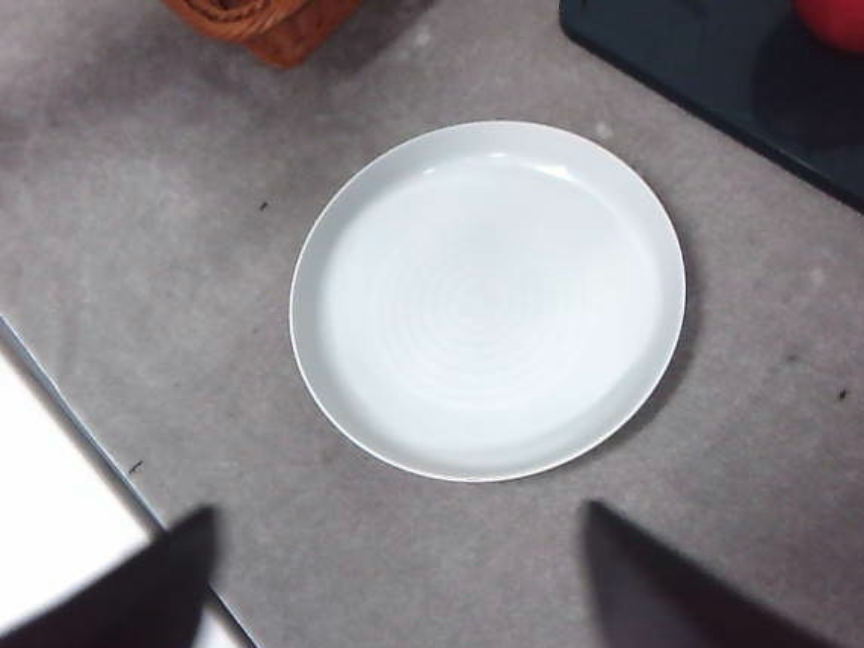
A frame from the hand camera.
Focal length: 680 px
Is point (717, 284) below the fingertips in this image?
No.

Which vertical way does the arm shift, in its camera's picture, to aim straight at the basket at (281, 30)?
Seen from the hand camera, aiming at the basket at (281, 30) calls for a shift up.

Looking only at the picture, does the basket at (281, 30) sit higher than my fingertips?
Yes.

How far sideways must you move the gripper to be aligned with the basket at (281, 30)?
Centering the tool tip on the basket at (281, 30) calls for a sideways translation of 6.5 centimeters to the left.

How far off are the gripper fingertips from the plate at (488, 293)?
Measured from the fingertips, the plate at (488, 293) is 22.5 centimeters away.

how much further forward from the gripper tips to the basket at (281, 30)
Moving straight along its axis, the tool tip reaches the level of the basket at (281, 30) after 31.4 centimeters.

